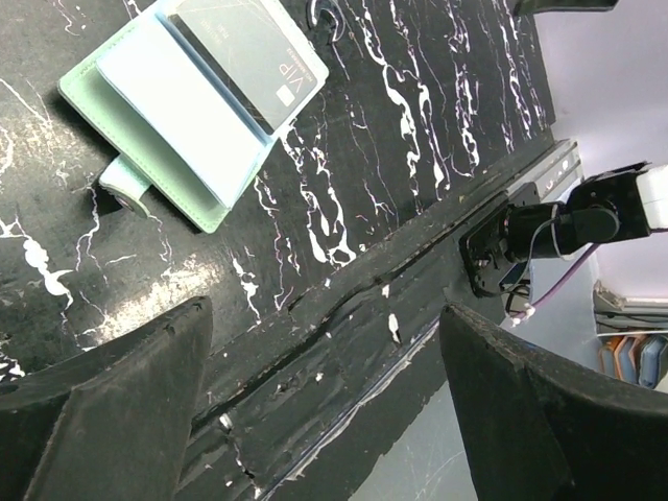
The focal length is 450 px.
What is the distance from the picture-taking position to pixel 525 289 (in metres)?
0.559

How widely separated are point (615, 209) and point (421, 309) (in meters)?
0.198

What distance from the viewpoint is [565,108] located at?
695mm

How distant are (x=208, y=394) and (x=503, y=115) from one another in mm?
475

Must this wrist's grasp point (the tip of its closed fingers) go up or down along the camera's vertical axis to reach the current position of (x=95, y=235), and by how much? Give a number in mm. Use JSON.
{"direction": "up", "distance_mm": 27}

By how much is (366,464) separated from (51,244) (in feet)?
0.885

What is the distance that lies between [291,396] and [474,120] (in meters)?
0.362

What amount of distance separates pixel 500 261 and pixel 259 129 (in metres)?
0.329

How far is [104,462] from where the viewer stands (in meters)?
0.079

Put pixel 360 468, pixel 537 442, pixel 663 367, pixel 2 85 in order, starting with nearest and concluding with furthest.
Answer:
pixel 537 442 → pixel 2 85 → pixel 360 468 → pixel 663 367

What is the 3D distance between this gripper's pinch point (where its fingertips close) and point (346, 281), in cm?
20.0

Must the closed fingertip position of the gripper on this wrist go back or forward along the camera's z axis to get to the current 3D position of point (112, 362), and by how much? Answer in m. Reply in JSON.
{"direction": "back", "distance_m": 0.060}

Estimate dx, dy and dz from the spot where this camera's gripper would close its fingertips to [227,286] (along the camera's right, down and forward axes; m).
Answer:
(-0.062, 0.003, 0.124)

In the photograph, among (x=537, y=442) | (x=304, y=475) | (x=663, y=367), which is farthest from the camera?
(x=663, y=367)

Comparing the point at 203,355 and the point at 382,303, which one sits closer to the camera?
the point at 203,355

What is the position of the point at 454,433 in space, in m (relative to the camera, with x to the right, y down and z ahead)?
(0.117, 0.178, 0.435)

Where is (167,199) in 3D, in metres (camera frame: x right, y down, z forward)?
(-0.093, -0.028, 0.250)

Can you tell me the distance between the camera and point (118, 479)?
8.4 cm

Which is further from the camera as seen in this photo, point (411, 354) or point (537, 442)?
point (411, 354)

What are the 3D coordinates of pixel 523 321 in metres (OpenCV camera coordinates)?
(0.232, 0.088, 0.552)

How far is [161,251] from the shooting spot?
0.246 metres

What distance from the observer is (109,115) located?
0.707 feet

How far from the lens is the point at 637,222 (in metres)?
0.399

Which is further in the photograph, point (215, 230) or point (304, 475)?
point (304, 475)

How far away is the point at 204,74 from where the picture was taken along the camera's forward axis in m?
0.258

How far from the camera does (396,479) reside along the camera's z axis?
371 mm

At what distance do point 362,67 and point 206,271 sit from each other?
0.721 ft
